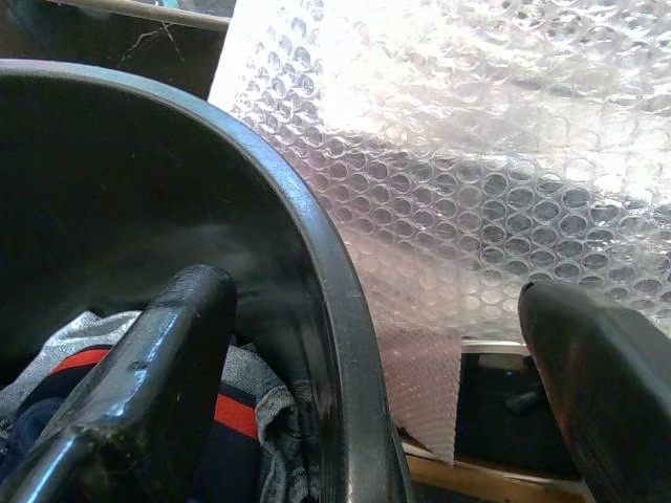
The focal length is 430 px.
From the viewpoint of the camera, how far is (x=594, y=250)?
0.470 ft

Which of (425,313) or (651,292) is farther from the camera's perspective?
(425,313)

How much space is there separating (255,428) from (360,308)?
0.150 metres

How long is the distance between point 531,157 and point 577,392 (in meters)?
0.082

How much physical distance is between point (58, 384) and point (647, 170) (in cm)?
30.0

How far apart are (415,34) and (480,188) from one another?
2.18 inches

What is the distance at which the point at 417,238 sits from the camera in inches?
6.55

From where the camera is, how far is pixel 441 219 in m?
0.157

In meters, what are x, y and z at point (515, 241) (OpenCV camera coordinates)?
(0.062, -0.003, 0.149)

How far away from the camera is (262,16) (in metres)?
0.172

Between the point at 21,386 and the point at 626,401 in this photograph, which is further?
the point at 21,386

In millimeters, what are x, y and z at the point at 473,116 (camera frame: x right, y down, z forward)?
(44, -43, 139)

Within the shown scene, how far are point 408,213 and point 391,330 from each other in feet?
0.228

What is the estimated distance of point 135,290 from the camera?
26.4 cm

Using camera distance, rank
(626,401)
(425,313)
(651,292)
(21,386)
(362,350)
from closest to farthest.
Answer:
(626,401)
(362,350)
(651,292)
(425,313)
(21,386)

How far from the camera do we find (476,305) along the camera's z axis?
17.2 cm

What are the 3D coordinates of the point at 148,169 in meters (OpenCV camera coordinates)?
(-0.085, -0.035, 0.187)

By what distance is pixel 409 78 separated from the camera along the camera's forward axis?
0.147 metres

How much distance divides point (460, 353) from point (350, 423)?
126 mm

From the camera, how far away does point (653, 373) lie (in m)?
0.063

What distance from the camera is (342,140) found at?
163 mm

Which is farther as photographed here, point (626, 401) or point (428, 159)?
point (428, 159)

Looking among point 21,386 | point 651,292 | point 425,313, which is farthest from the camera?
point 21,386
